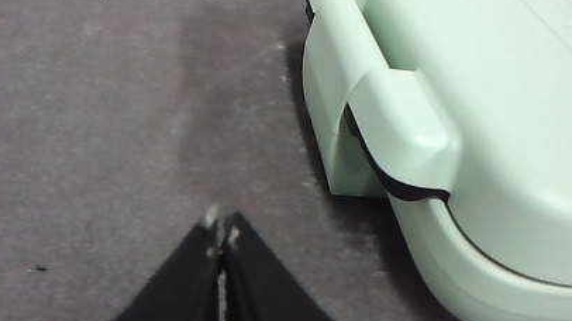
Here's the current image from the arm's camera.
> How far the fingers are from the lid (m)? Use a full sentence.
The distance from the fingertips to the lid is 0.194 m.
